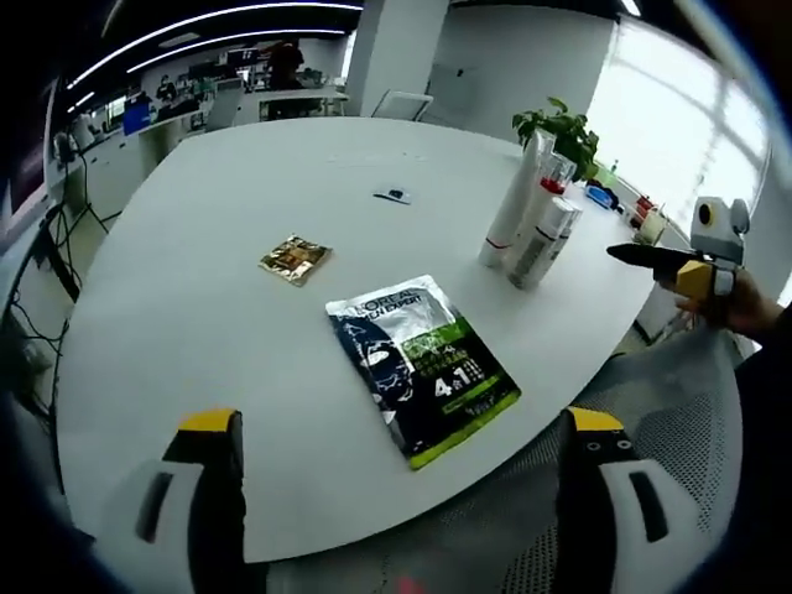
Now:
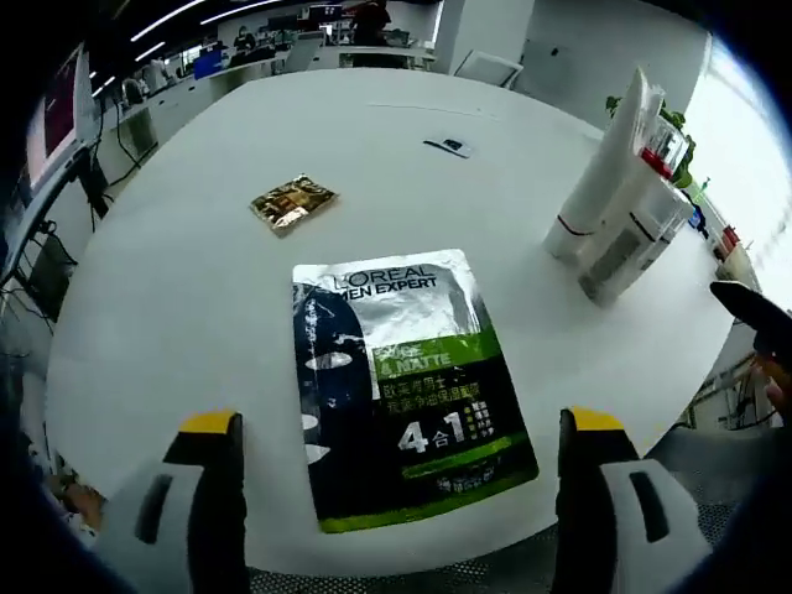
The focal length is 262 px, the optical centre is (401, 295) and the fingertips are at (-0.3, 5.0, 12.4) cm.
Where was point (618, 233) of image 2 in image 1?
[529, 241]
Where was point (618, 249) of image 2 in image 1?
[530, 252]
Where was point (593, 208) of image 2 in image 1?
[510, 227]
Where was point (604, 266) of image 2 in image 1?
[523, 265]
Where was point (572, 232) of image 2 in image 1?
[497, 247]
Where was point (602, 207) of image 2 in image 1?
[516, 225]
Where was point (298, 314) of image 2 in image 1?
[342, 335]
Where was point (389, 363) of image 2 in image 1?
[413, 349]
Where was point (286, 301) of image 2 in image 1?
[327, 329]
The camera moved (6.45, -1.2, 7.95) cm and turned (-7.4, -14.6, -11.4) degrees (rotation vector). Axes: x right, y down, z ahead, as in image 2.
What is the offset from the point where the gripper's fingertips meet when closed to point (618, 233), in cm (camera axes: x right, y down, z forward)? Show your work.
Same point in image 1: (529, 241)
Lens distortion: too large to triangulate
Depth ≈ 14.2 cm
Right of the camera ≈ 16.4 cm
Down from the camera ≈ -4.7 cm
From the fingertips = (right, down, depth) - fingertips = (16.4, -4.7, 14.2) - (-0.3, 5.0, 12.4) = (16.7, -9.7, 1.8) cm
If I closed now, would that point be between the fingertips? no
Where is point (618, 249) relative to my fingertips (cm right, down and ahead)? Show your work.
Same point in image 1: (530, 252)
Lens distortion: too large to triangulate
Depth ≈ 14.3 cm
Right of the camera ≈ 16.2 cm
Down from the camera ≈ -3.5 cm
From the fingertips = (right, down, depth) - fingertips = (16.2, -3.5, 14.3) - (-0.3, 5.0, 12.4) = (16.5, -8.5, 1.9) cm
If I closed now, would that point be between the fingertips? no
